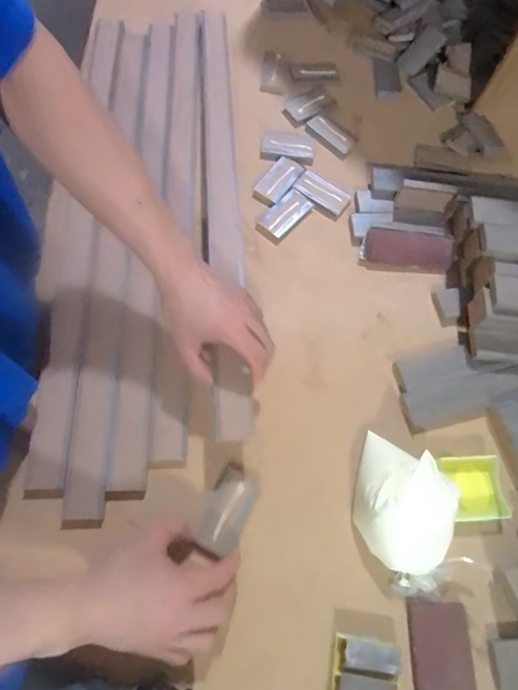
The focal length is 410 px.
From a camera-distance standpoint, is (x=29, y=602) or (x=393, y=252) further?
(x=393, y=252)

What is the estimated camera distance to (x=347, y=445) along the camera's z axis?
1.562ft

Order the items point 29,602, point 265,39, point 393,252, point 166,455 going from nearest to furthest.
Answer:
point 29,602 < point 166,455 < point 393,252 < point 265,39

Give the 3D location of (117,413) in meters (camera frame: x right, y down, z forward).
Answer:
(-0.154, 0.075, 0.452)

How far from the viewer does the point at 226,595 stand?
0.378m

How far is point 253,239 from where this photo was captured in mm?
561

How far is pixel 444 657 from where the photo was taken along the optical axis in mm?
390

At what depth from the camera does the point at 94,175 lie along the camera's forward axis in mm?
376

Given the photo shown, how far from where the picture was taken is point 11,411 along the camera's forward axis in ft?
1.299

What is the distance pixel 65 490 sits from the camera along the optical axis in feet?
1.391

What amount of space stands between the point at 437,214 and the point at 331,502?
16.07 inches

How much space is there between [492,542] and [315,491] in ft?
0.640

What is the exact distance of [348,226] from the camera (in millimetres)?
577

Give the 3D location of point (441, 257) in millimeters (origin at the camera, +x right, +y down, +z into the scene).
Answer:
(248, -118, 562)

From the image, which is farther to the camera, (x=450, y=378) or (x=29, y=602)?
(x=450, y=378)

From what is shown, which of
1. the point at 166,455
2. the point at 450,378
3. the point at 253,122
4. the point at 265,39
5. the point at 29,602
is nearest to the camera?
the point at 29,602

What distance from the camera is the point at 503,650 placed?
0.400 meters

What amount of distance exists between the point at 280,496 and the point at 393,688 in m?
0.196

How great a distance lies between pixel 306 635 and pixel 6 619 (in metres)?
0.264

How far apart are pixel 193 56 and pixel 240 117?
135 mm

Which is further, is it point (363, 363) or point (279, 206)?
point (279, 206)

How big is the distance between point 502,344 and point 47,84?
1.751 feet

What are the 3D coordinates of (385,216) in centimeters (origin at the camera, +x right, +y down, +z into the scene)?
(17.6, -17.9, 57.6)
